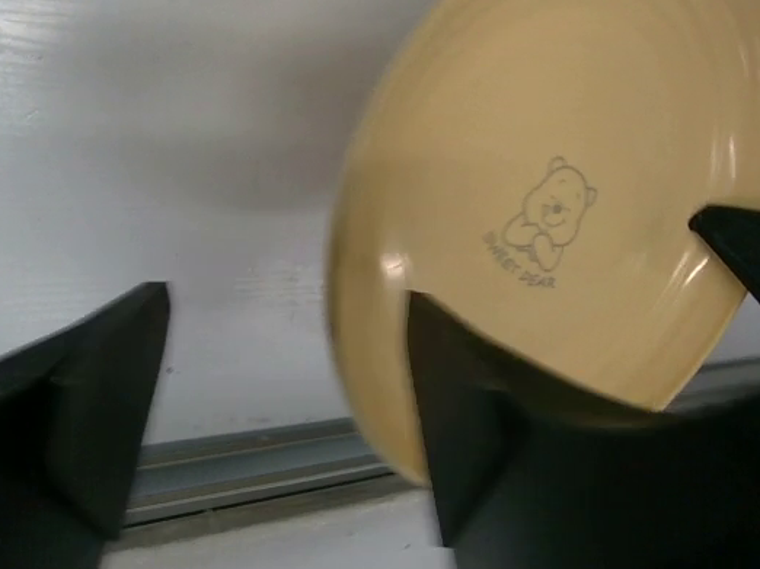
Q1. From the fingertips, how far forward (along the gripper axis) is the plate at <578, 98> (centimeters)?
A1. 7.5 cm.

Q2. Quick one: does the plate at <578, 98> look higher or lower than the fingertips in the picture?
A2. The plate at <578, 98> is higher in the picture.

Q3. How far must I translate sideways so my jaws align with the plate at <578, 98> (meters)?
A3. It comes to 0.097 m right.

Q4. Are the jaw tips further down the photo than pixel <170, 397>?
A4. No.

